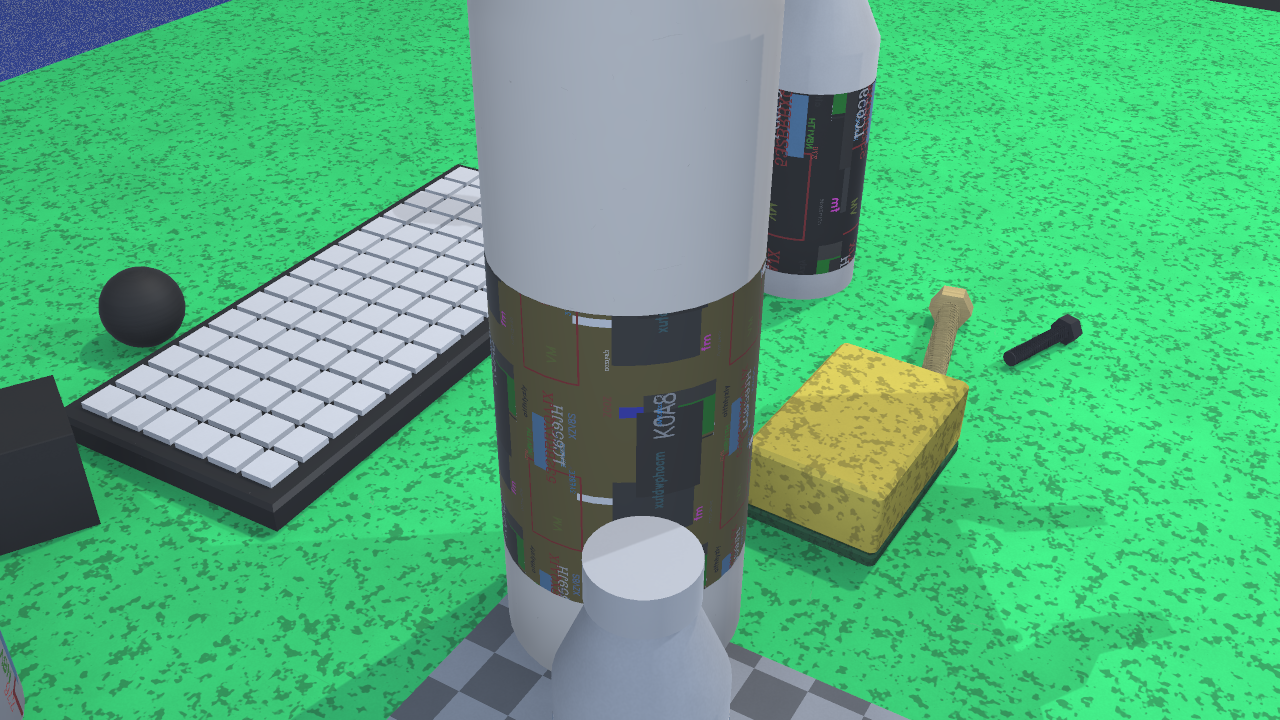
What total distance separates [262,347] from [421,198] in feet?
0.53

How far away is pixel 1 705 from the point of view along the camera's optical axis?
40.8 centimetres

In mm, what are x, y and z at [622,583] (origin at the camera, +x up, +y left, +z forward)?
(-53, 4, 297)

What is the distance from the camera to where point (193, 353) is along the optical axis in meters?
0.59

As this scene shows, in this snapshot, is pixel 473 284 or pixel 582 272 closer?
pixel 582 272

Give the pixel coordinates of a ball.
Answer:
[141, 307]

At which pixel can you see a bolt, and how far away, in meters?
(946, 326), 0.617 meters

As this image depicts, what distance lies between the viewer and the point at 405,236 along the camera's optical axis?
0.68m

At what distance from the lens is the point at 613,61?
313 millimetres

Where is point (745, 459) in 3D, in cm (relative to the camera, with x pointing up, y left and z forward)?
(-3.3, -3.5, 41.6)

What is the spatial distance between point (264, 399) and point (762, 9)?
322 mm

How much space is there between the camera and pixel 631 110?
0.32 m

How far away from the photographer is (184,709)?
1.420 feet

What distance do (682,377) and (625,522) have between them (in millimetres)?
68

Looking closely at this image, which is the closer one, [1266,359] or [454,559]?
[454,559]

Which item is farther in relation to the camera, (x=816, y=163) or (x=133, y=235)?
(x=133, y=235)

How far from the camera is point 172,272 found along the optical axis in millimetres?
683

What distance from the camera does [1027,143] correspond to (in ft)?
2.74

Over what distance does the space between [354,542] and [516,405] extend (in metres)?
0.15
